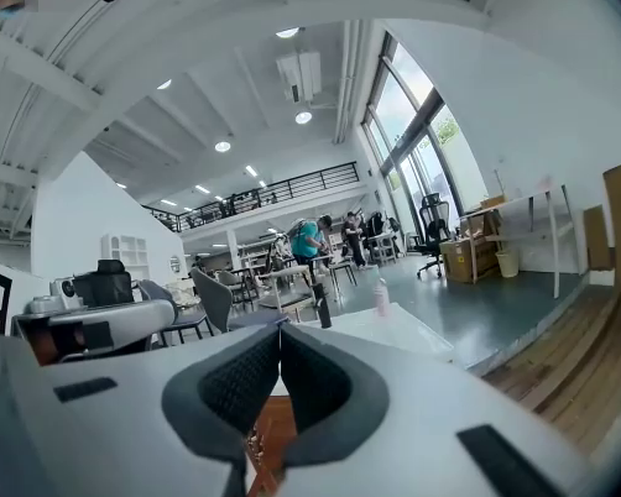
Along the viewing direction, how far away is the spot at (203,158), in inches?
The camera is 237.8 in from the spot at (203,158).
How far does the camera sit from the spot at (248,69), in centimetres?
Close to 337.2 cm.
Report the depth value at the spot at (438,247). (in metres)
Its depth is about 2.460 m.
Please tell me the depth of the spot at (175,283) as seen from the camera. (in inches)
Somewhere near 154.2 in.
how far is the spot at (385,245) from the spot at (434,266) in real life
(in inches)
Just about 72.0 in.
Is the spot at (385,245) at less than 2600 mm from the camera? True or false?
false
